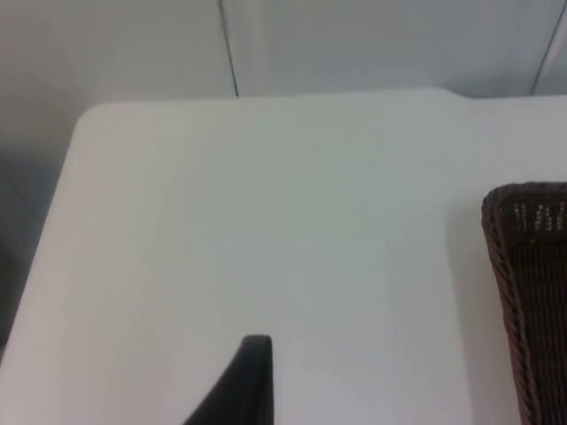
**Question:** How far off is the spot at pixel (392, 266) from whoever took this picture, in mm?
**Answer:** 560 mm

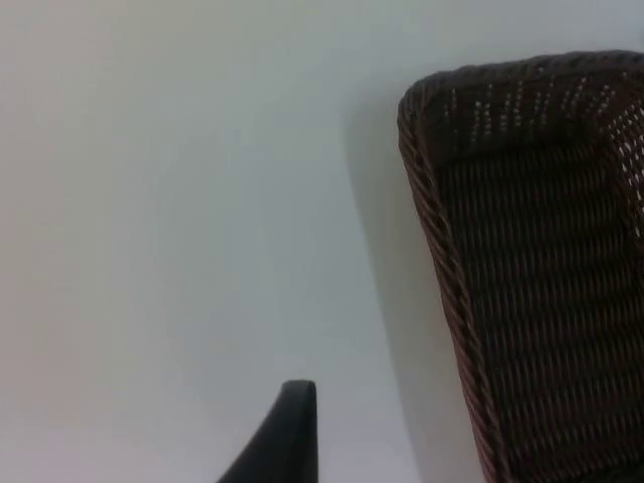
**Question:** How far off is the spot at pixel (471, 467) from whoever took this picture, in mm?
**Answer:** 382 mm

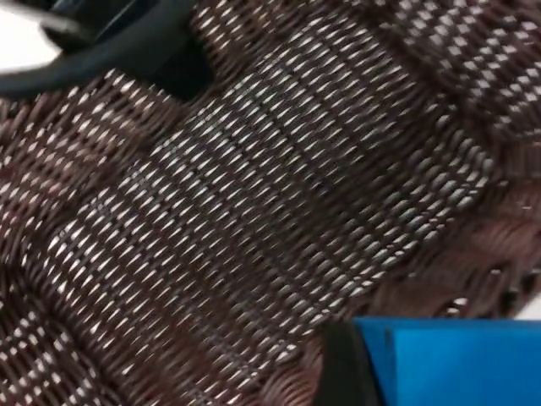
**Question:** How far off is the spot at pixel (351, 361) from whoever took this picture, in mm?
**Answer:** 94 mm

